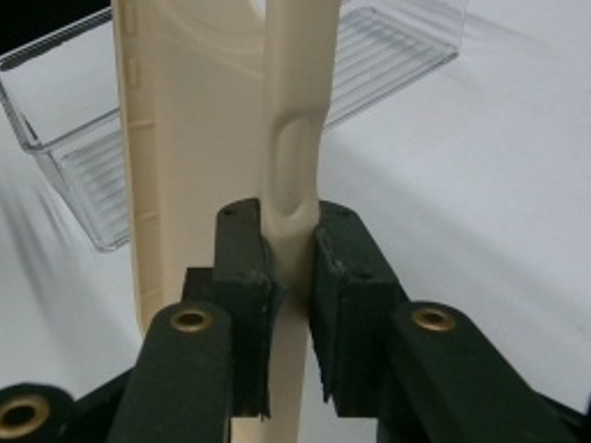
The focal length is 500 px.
What distance is point (132, 72) from the camera at?
Answer:
121 mm.
How far from the camera would you say point (98, 234) is?
Answer:
256 mm.
Between point (328, 370) and point (423, 79), how much farther out is the latter?
Answer:
232 mm.
